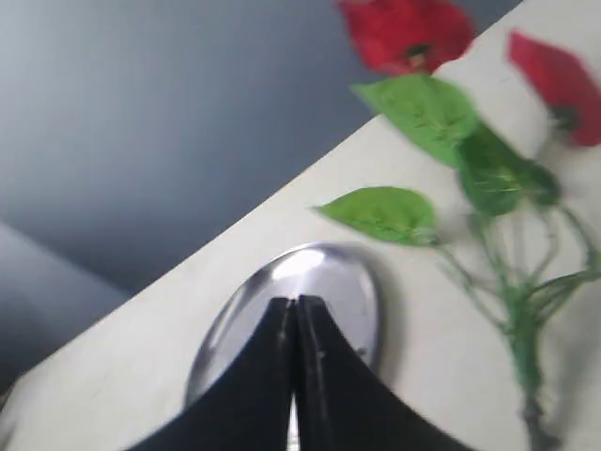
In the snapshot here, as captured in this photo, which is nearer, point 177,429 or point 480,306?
point 177,429

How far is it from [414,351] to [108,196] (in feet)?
2.84

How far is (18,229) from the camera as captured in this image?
3.638 ft

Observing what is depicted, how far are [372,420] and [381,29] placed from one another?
0.35m

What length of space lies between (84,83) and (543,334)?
0.87m

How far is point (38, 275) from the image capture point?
120.1cm

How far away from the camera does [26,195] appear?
3.426 feet

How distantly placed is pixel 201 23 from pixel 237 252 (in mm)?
424

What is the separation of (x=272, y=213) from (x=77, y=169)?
1.852 ft

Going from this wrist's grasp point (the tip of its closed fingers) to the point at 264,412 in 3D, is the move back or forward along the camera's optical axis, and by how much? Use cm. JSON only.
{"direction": "back", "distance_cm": 5.2}

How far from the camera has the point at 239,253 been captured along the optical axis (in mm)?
643

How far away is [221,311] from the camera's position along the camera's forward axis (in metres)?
0.55

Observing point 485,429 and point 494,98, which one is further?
point 494,98

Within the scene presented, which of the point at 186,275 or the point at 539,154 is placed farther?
the point at 186,275

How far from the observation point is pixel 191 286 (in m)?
0.68

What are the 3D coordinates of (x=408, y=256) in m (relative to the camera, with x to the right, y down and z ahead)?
(0.098, 0.044, 0.418)

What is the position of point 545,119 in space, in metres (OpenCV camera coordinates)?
(0.216, -0.077, 0.411)

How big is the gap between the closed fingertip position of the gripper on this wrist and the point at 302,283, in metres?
0.38

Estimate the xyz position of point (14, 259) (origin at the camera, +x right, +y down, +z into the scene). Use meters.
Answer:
(-0.709, 0.130, 1.165)

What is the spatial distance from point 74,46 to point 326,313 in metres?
0.90

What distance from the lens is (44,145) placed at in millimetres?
966

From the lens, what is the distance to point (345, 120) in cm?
91.6

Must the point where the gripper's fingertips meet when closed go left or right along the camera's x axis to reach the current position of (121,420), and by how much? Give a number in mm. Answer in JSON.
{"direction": "left", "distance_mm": 218}

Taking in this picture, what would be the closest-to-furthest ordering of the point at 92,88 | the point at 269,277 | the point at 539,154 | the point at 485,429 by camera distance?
1. the point at 485,429
2. the point at 539,154
3. the point at 269,277
4. the point at 92,88

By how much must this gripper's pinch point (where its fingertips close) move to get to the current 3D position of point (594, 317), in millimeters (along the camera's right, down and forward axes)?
(178, 34, 160)

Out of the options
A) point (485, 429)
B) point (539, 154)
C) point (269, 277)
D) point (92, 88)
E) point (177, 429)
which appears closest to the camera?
point (177, 429)

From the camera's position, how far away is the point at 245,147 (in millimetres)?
953
